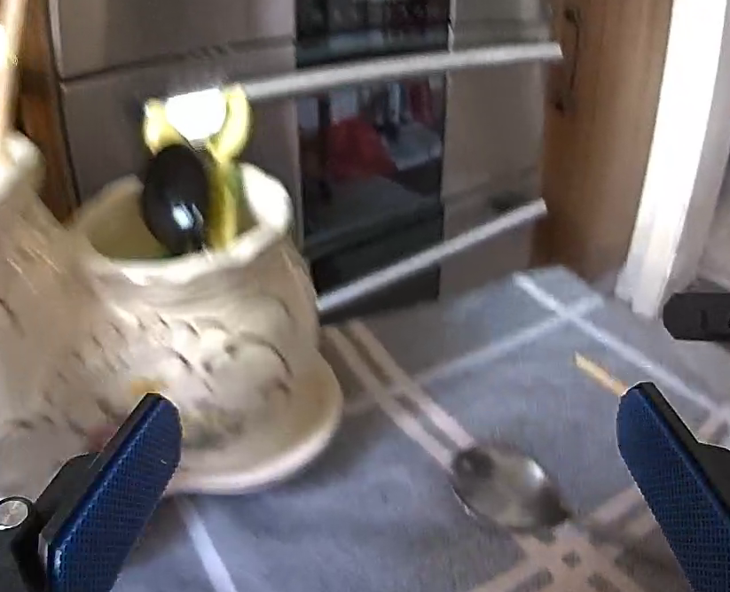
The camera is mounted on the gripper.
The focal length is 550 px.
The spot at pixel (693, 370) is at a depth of 274 millimeters.
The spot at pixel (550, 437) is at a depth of 246 millimeters.
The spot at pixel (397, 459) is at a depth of 239 millimeters.
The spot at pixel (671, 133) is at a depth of 940 millimeters.
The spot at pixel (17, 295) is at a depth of 130 millimeters.
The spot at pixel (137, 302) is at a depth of 155 millimeters.
